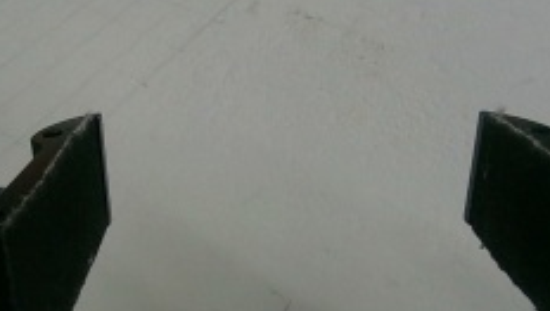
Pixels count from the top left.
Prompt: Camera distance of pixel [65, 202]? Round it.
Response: It's 8 cm away.

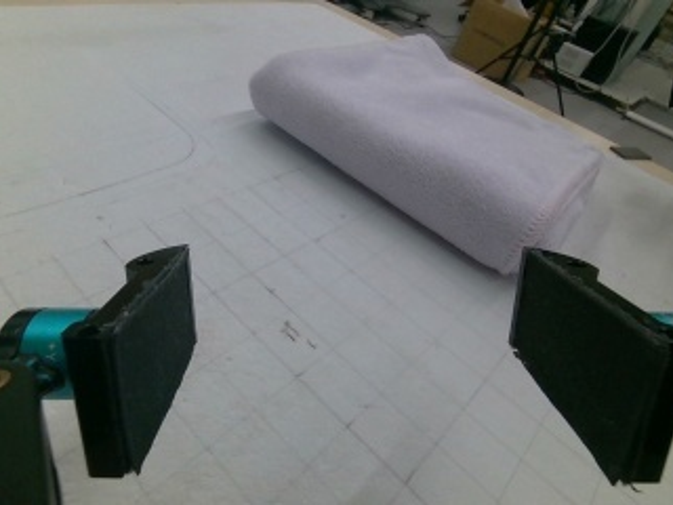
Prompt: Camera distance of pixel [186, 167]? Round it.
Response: It's 23 cm away.

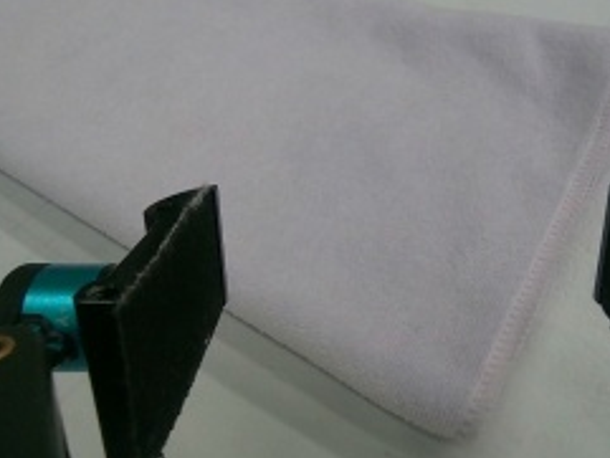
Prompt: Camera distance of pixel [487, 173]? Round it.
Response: It's 21 cm away.

